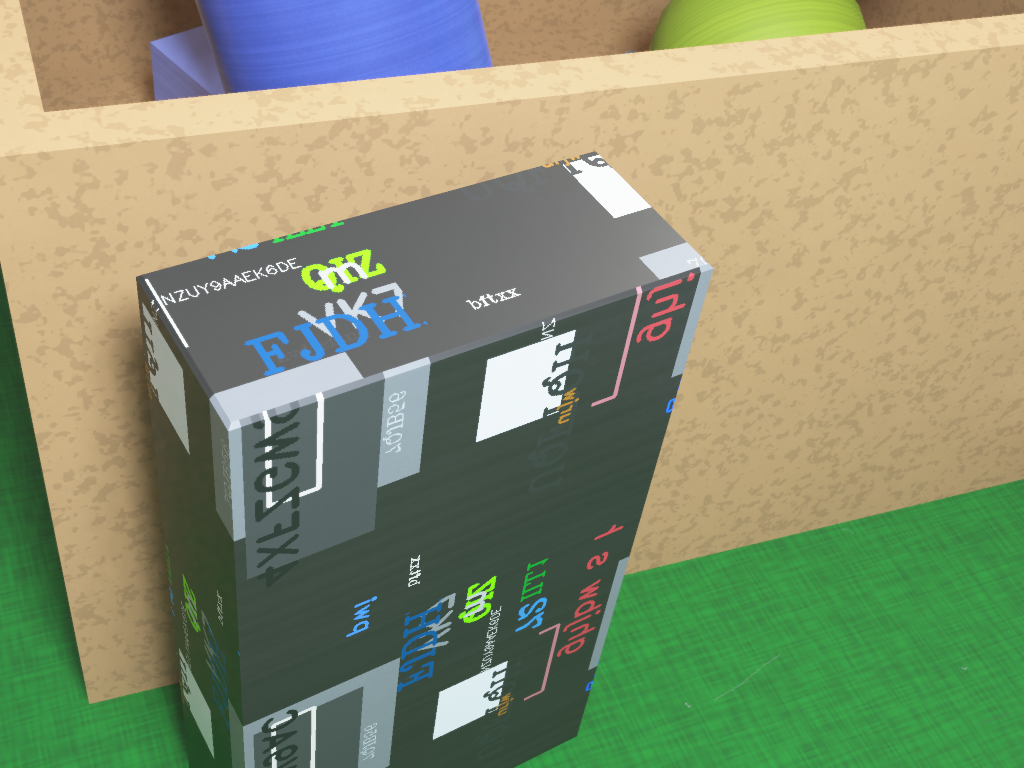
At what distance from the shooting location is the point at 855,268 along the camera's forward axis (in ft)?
1.070

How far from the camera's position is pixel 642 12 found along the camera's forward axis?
613 millimetres

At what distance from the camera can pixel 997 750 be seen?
363 mm

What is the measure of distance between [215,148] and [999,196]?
0.636 ft

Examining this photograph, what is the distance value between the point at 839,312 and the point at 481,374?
0.479ft

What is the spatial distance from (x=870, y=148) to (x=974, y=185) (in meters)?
0.038

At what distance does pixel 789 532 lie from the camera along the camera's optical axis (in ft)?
1.335

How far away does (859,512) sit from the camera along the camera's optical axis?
0.414 meters

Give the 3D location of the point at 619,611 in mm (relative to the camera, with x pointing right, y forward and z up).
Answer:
(31, 381, -65)

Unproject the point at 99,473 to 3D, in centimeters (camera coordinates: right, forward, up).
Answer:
(-8.8, 28.3, -1.9)

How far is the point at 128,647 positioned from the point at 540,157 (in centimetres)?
16.3

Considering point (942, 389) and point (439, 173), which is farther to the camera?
point (942, 389)

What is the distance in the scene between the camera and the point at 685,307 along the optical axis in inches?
9.46

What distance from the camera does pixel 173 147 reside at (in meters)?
0.233

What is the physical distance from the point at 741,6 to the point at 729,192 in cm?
21.0

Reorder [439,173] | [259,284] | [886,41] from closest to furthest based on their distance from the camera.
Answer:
[259,284]
[439,173]
[886,41]

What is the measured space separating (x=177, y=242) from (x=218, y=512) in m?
0.058

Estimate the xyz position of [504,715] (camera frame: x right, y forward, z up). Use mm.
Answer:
(-2, 317, -79)

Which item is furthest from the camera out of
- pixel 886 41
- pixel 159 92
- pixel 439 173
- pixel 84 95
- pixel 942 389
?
pixel 84 95

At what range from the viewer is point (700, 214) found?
0.293 m

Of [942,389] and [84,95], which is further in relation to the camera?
[84,95]

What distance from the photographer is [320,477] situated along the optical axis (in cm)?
21.6
